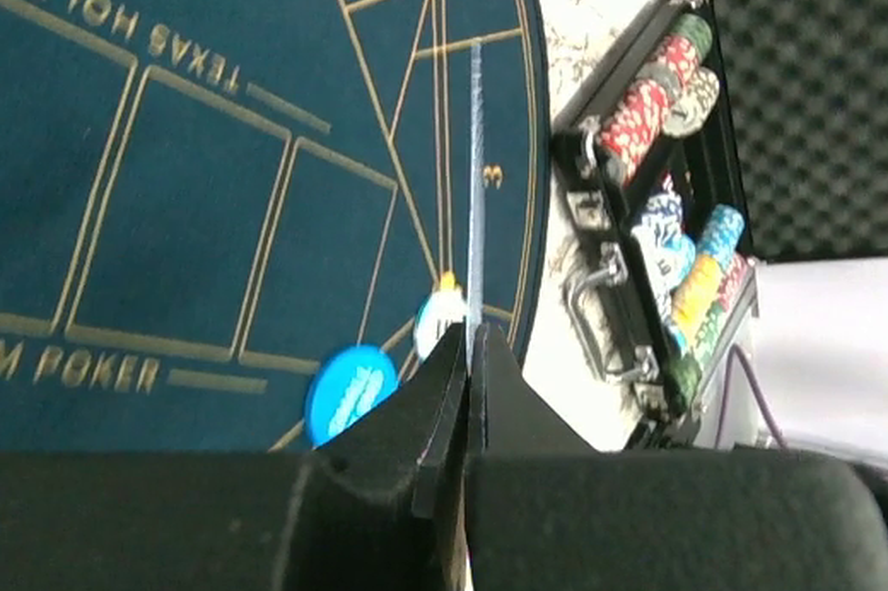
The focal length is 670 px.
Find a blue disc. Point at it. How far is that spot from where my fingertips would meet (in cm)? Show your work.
Where the fingertips would meet: at (475, 337), depth: about 14.9 cm
Blue disc: at (357, 380), depth: about 29.9 cm
Forward = object depth - fingertip depth = 29.9 - 14.9 = 15.0 cm
Right of the fingertips: about -5.9 cm
Down from the fingertips: about 3.8 cm
Total distance = sqrt(forward^2 + right^2 + down^2) = sqrt(15.0^2 + (-5.9)^2 + 3.8^2) = 16.6 cm
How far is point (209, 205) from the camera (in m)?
0.240
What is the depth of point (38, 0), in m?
0.191
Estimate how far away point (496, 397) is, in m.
0.098
